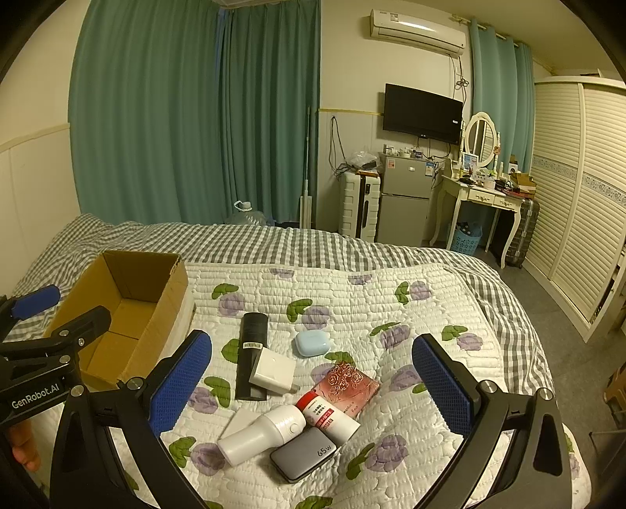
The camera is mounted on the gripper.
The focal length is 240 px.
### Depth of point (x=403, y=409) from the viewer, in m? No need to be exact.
0.2

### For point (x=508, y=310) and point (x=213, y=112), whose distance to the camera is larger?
point (x=213, y=112)

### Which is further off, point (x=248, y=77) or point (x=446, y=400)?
point (x=248, y=77)

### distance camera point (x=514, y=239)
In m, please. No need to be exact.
1.7

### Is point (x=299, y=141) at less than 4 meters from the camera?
yes

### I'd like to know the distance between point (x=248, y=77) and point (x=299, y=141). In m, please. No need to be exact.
0.8

